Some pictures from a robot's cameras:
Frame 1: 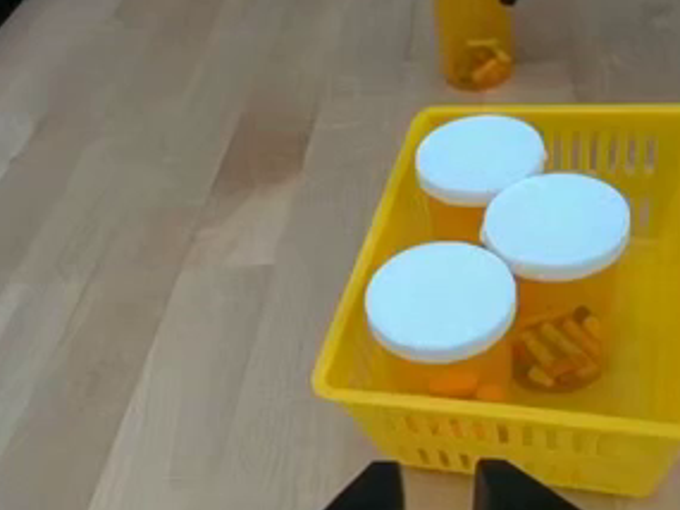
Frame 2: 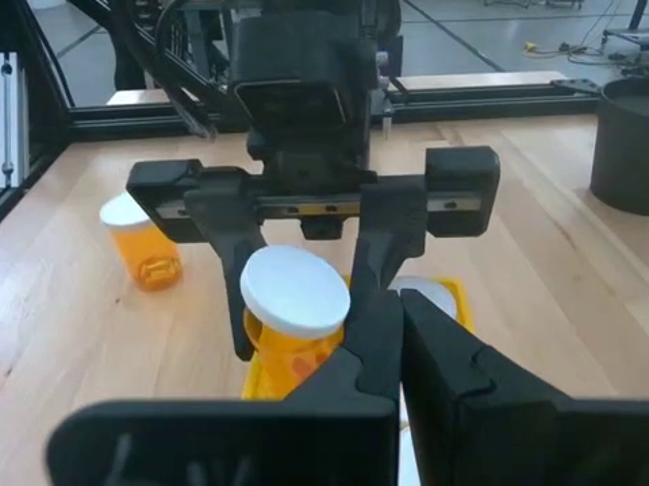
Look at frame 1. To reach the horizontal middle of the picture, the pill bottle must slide left.
